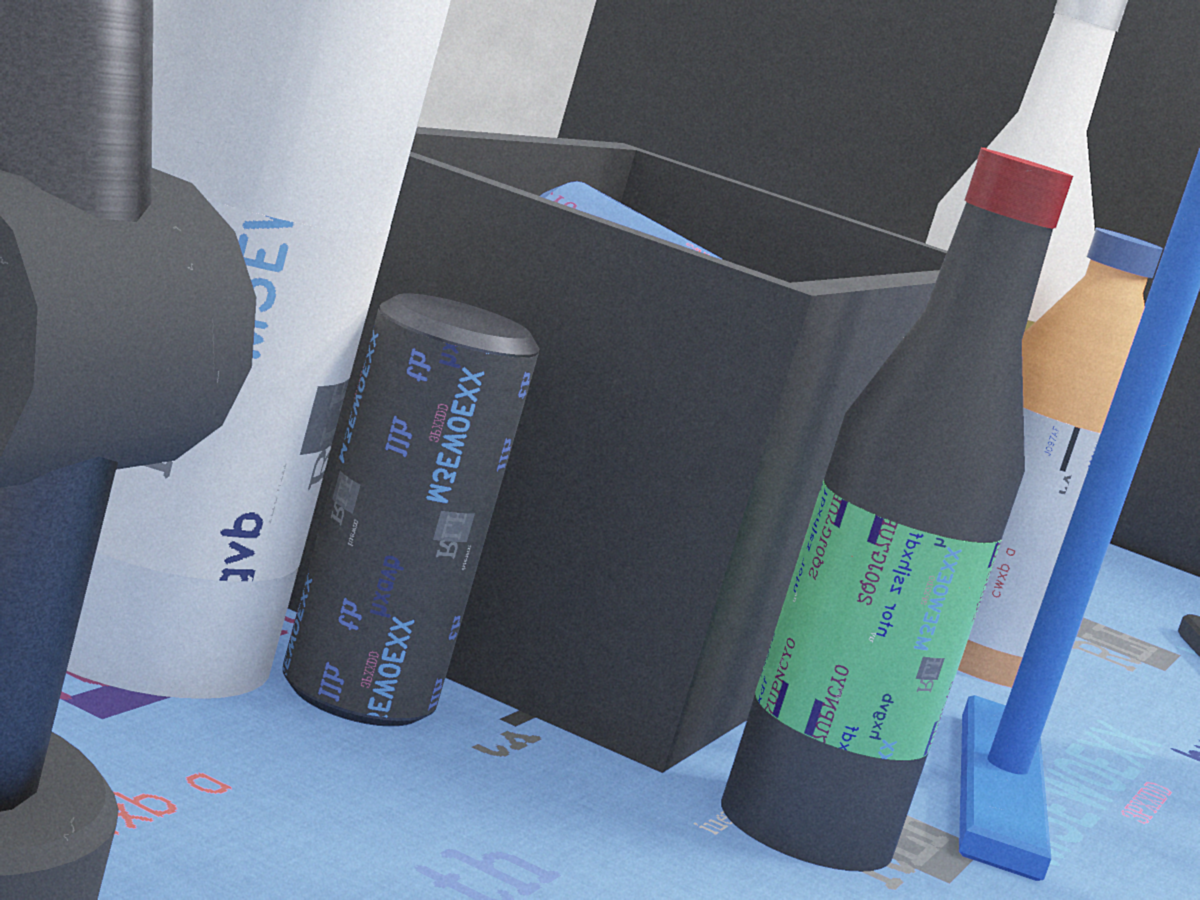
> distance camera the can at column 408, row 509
about 0.696 m
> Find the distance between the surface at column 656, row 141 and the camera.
about 1.454 m
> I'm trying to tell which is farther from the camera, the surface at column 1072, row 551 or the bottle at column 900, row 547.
the surface at column 1072, row 551
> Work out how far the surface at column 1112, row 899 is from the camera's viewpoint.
about 0.758 m
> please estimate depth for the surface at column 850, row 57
about 1.395 m
